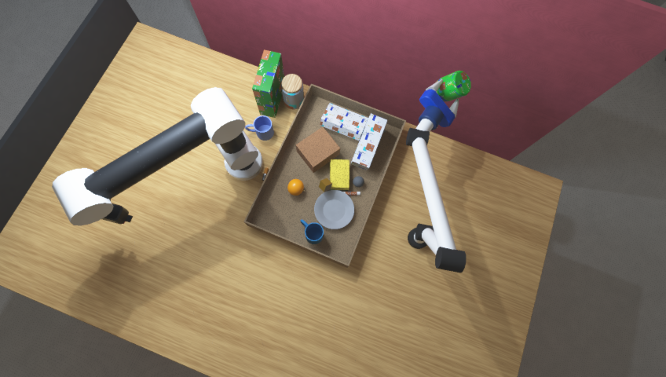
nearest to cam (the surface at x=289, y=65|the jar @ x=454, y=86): The jar @ x=454, y=86
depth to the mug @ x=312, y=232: 1.4 m
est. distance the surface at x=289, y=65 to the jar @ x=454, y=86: 1.2 m
